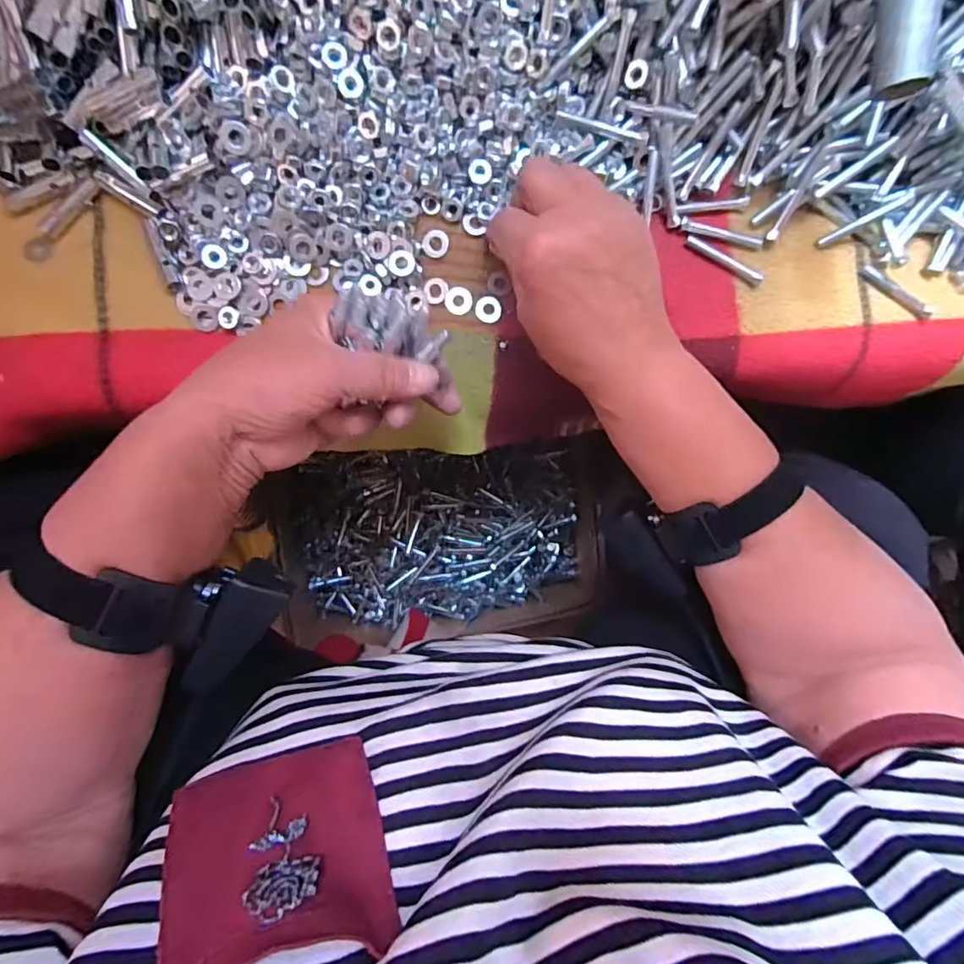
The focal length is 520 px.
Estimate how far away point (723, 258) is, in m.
0.34
